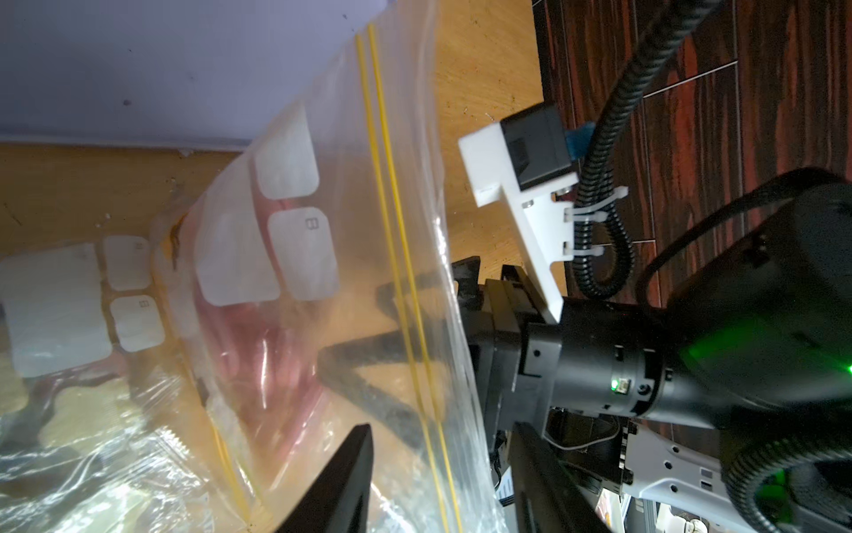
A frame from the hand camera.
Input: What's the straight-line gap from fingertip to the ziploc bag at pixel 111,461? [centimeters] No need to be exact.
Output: 17 centimeters
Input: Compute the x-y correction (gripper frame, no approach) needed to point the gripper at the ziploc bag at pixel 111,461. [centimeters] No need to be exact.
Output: 16 centimeters left and 6 centimeters down
